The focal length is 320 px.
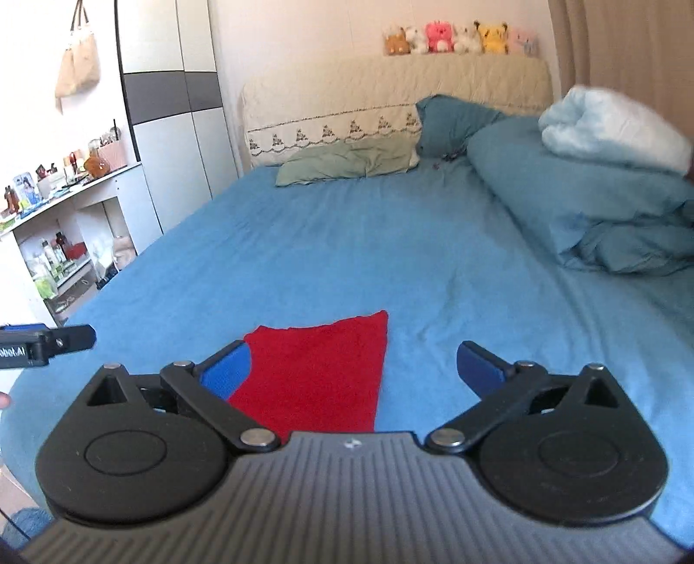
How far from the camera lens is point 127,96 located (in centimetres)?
105.7

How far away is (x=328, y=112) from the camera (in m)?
1.561

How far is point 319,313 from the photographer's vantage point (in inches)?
22.34

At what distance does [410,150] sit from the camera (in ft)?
4.533

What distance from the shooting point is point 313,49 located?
4.799ft

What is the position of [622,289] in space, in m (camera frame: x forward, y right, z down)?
(0.469, 0.519, 0.023)

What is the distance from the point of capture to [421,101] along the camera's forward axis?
1435 millimetres

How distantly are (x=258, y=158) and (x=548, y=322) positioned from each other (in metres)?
1.669

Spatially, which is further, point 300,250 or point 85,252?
point 85,252

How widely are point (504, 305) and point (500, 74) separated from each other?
158.3cm

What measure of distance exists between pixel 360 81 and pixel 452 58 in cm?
52.8

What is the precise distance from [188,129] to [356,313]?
1.762 metres

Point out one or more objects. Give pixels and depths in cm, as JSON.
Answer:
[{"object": "wardrobe", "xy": [174, 130], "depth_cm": 148.3}]

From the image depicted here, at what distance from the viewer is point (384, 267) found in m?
0.661

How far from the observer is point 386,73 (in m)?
1.460

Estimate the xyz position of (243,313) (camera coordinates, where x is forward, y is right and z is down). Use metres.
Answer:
(0.598, -0.215, 0.068)

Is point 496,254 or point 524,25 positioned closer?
point 496,254

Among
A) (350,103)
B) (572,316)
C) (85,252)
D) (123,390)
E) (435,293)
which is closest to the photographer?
(123,390)
